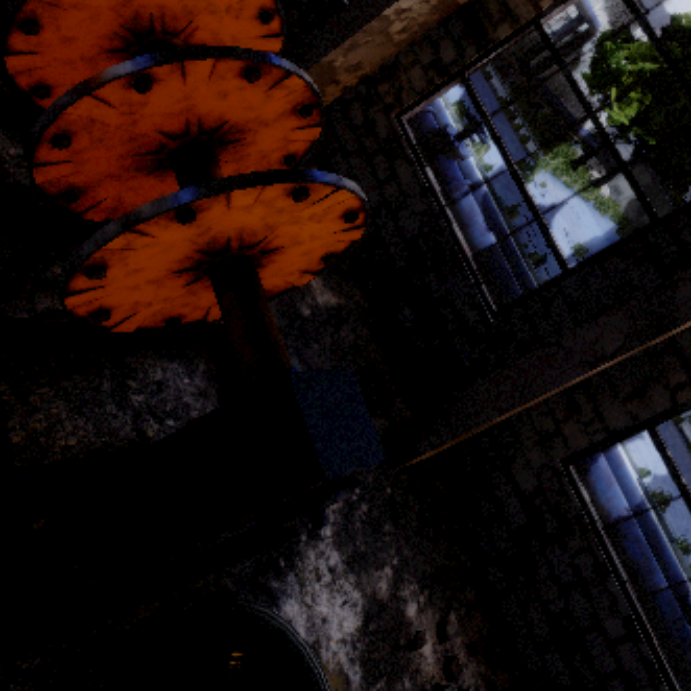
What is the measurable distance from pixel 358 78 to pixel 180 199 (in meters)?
5.48

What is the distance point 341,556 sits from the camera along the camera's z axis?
6146mm

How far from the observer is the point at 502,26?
7.20 metres

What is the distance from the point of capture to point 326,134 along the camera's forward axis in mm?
8596

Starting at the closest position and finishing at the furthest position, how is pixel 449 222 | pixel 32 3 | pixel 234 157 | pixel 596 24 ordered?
pixel 32 3, pixel 234 157, pixel 449 222, pixel 596 24

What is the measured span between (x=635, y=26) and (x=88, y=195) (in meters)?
38.2

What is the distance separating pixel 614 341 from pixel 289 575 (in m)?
3.32

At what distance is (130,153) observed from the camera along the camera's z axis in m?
4.54

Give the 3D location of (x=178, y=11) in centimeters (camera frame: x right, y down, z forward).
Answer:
(-118, -237, 462)

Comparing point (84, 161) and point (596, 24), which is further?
point (596, 24)

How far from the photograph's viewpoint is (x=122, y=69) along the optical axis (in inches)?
149

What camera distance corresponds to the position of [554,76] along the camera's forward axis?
118ft

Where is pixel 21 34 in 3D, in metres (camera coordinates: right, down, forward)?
(-2.10, -2.05, 4.43)

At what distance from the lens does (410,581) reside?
264 inches

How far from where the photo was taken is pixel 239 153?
16.3 feet

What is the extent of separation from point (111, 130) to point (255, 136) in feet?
3.27

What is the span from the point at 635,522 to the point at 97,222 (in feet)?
27.5

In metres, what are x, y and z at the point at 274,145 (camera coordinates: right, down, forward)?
(-0.53, -1.54, 5.02)

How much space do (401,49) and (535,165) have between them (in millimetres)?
17592

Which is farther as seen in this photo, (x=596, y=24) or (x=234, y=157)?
(x=596, y=24)

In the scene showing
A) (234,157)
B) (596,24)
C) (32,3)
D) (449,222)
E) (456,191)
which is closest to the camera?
(32,3)

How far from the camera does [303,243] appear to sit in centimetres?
467

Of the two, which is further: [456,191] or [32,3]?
[456,191]
